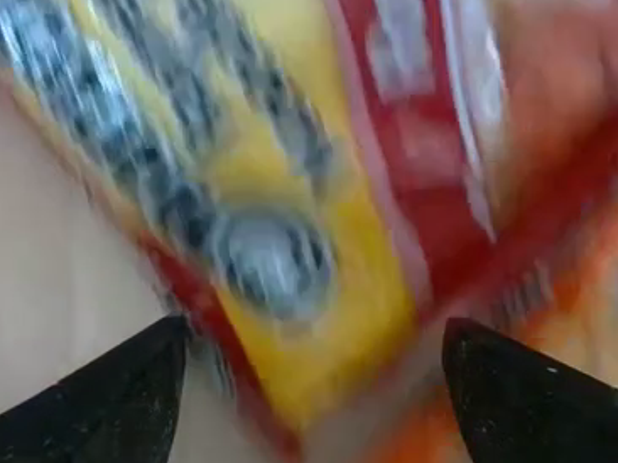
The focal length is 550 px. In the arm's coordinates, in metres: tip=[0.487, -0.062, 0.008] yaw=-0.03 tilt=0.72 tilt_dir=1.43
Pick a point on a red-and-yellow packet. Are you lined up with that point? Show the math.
Red-and-yellow packet: at (225, 154)
Where the gripper would land, going straight down: (312, 337)
Offset right in the picture ≈ -0.019 m
Offset up in the picture ≈ 0.024 m
Picture right, in the arm's axes = (cos(yaw), sin(yaw)) = (cos(-0.03), sin(-0.03)) = (1.000, -0.030)
Picture up, in the arm's axes = (-sin(yaw), cos(yaw)) = (0.030, 1.000)
Move = offset right * picture right + offset up * picture up = -0.019 * (1.000, -0.030) + 0.024 * (0.030, 1.000) = (-0.018, 0.025) m
Goal = tip + move = (0.487, -0.062) + (-0.018, 0.025) = (0.469, -0.037) m
Distance to move = sqrt((-0.018)^2 + 0.025^2) = 0.031 m
Lined up (within 0.02 m)? 0.031 >= 0.02, so no
